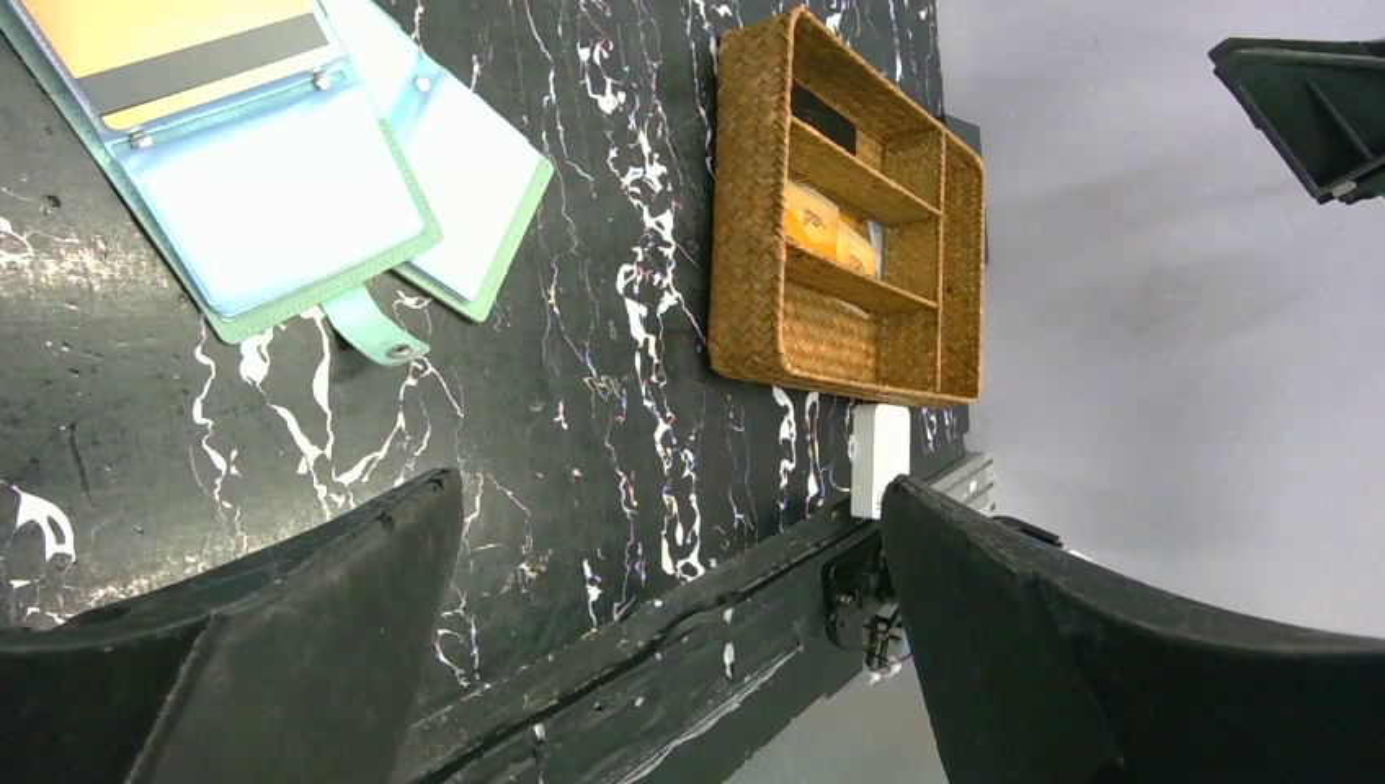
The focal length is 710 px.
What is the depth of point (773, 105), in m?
0.47
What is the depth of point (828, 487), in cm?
61.5
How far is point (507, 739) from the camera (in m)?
0.38
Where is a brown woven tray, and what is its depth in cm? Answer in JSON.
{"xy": [820, 327], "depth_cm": 60.3}
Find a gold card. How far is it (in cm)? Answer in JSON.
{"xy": [160, 56], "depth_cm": 25.0}
